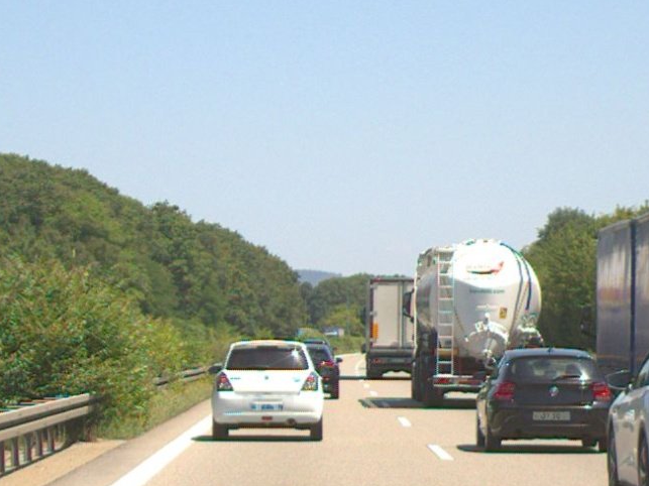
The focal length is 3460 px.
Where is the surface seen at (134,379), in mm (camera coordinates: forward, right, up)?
(50992, -2804, -2010)

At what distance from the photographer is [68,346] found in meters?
50.1

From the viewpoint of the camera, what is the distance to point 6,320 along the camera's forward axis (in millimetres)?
50273

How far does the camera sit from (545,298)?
76.7 m

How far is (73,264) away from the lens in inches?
2016

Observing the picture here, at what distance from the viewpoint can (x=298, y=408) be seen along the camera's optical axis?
50018 mm

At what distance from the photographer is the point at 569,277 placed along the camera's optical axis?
76812 millimetres

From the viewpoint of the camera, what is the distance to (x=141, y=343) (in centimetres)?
5183

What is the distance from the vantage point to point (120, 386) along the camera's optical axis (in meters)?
50.7

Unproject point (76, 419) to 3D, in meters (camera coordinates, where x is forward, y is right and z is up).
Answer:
(41.93, -3.01, -2.13)

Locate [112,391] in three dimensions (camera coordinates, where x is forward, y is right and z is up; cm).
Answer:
(5054, -310, -216)

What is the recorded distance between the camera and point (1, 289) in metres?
51.4
